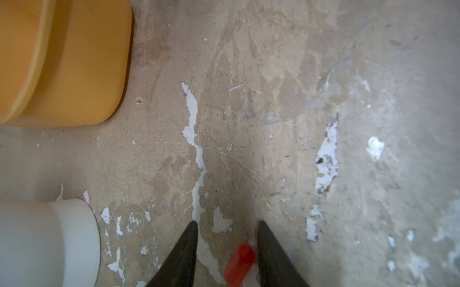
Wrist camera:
What advance is still needed to bring the fingertips level with the yellow tub near (64, 46)?
A) 30 mm
B) 46 mm
C) 70 mm
Answer:
C) 70 mm
If the end effector should aim straight at the yellow tub near (64, 46), what in-plane move is needed?
A) right by 117 mm, down by 93 mm
B) right by 117 mm, up by 93 mm
C) left by 117 mm, up by 93 mm
D) left by 117 mm, down by 93 mm
Answer:
C) left by 117 mm, up by 93 mm
